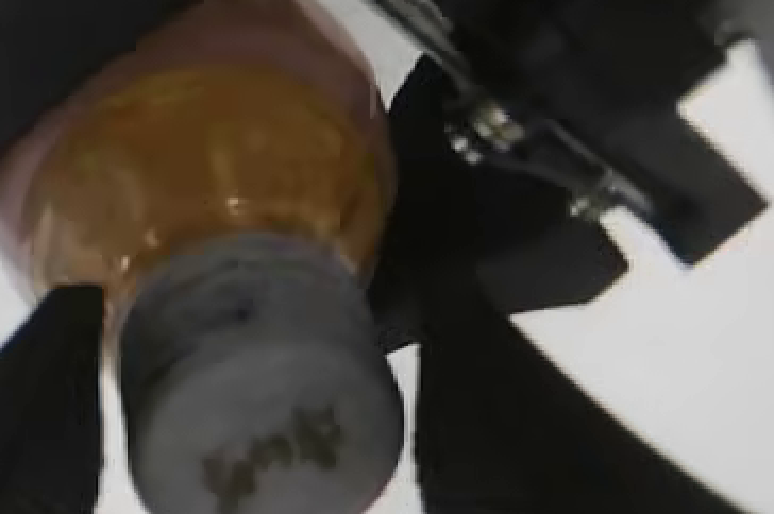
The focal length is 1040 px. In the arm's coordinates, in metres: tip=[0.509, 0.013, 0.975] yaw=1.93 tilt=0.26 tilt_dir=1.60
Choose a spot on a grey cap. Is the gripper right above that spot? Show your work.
Grey cap: pixel (262, 432)
Going straight down, the gripper lands at: (267, 366)
Offset right in the picture ≈ -0.005 m
Offset up in the picture ≈ 0.007 m (measured in the arm's xy plane; from this camera angle, the point appears below the landing spot)
Picture right, in the arm's axes = (cos(yaw), sin(yaw)) = (cos(1.93), sin(1.93)) = (-0.352, 0.936)
Picture up, in the arm's axes = (-sin(yaw), cos(yaw)) = (-0.936, -0.352)
Move = offset right × picture right + offset up × picture up = -0.005 × (-0.352, 0.936) + 0.007 × (-0.936, -0.352) = (-0.005, -0.007) m
New position = tip + move = (0.509, 0.013) + (-0.005, -0.007) = (0.504, 0.006) m
Length of the move = √((-0.005)² + (-0.007)²) = 0.009 m
Lined up (within 0.02 m)? 0.009 < 0.02, so yes
